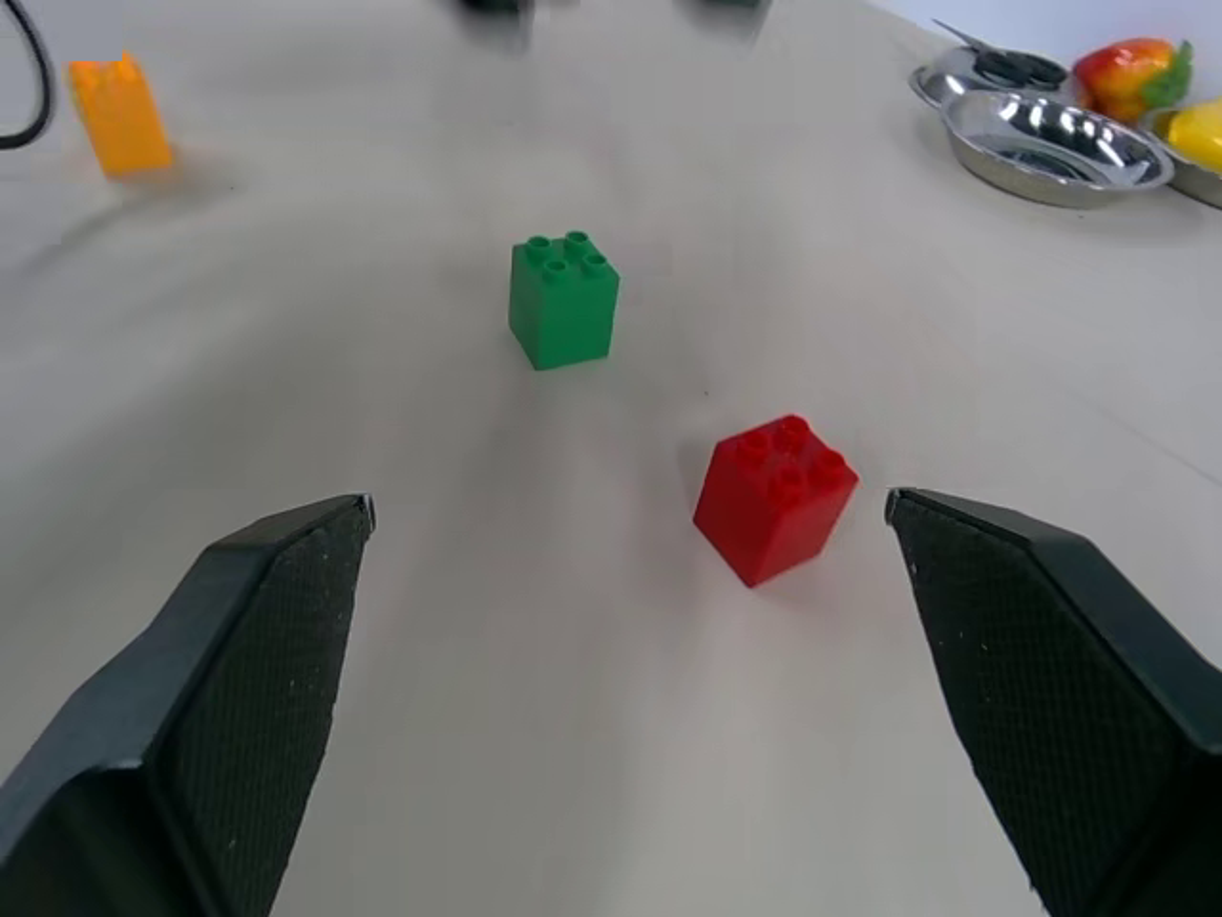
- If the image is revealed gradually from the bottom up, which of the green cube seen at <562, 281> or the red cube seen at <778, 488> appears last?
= the green cube
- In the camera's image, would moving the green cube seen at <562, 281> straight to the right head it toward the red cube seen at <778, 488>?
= yes
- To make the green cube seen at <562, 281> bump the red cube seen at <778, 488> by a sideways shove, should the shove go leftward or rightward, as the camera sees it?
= rightward
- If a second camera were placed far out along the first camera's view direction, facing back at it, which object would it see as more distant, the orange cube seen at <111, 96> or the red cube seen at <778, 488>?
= the red cube
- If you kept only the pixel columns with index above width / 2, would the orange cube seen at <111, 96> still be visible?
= no
